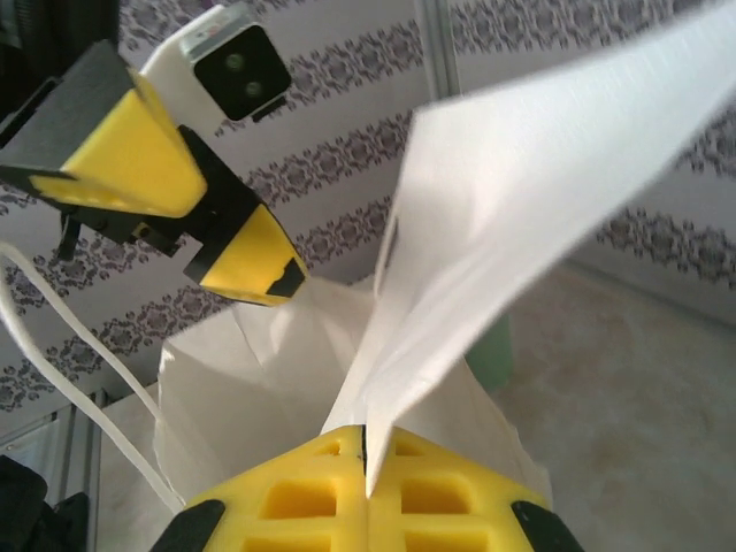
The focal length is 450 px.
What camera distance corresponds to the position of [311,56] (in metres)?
0.686

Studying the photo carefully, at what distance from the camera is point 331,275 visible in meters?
0.850

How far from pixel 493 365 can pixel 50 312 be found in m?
0.622

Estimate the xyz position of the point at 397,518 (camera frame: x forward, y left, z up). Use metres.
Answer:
(0.060, -0.004, -0.032)

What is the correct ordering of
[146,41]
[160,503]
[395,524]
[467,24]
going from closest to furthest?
[395,524], [160,503], [146,41], [467,24]

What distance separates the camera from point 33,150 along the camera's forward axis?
14.8 cm

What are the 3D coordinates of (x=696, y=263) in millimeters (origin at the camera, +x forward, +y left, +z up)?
(544, -399, 21)

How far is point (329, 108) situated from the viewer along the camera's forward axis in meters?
0.729

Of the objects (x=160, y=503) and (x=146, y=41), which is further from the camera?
(x=146, y=41)

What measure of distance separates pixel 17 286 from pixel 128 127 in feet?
2.058

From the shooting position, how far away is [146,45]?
58.5cm

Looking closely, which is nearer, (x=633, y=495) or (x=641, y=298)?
(x=633, y=495)

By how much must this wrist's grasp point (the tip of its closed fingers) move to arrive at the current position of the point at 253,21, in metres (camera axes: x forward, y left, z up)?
(0.118, 0.055, 0.157)

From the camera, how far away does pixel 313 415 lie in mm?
351

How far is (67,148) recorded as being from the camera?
0.144 metres

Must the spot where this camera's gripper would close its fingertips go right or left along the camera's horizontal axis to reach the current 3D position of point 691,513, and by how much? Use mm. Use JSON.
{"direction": "right", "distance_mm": 266}

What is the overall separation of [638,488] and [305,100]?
2.147 ft

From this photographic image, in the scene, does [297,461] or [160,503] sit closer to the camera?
[297,461]

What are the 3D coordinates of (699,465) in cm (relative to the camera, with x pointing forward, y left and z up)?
(40.0, -29.6, -16.5)

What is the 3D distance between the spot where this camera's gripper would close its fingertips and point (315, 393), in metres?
0.260

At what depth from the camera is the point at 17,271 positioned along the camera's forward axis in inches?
24.15

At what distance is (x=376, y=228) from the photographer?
33.76 inches

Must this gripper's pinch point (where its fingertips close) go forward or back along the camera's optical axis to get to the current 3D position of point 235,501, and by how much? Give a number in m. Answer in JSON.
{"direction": "back", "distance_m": 0.029}

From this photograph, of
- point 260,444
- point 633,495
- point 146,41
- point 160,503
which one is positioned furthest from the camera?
point 146,41

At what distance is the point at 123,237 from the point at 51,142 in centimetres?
8.3

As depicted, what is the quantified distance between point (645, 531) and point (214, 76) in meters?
0.455

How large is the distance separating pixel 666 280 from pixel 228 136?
644 mm
